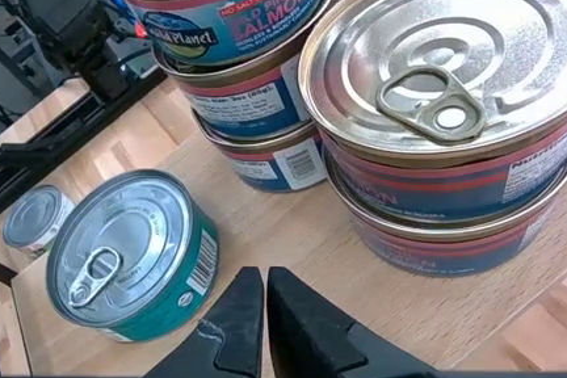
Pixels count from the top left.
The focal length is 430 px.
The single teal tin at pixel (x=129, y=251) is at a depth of 20.6 centimeters.
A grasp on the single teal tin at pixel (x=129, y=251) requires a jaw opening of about 8.3 centimeters.
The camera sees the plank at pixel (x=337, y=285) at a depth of 18.9 centimeters.
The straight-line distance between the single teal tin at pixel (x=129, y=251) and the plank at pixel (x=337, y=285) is 9.9 centimeters.
